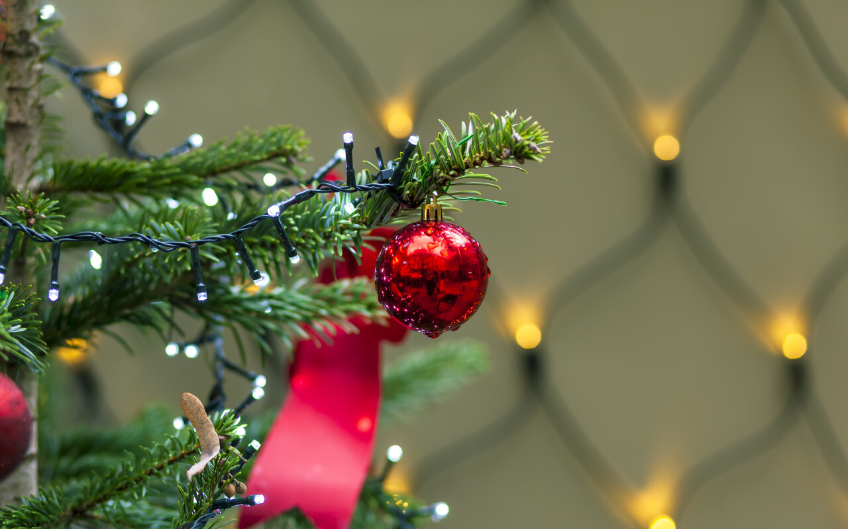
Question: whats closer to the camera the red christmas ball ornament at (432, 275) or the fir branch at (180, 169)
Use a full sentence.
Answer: In the comparison between the red christmas ball ornament at (432, 275) and the fir branch at (180, 169), the closer to the camera is the red christmas ball ornament.

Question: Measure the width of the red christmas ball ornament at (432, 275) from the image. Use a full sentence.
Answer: The width across the red christmas ball ornament at (432, 275) works out to 5.8 cm.

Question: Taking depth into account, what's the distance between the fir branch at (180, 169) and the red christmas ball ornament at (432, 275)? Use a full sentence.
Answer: The real-world distance between the fir branch at (180, 169) and the red christmas ball ornament at (432, 275) is approximately 20.4 cm.

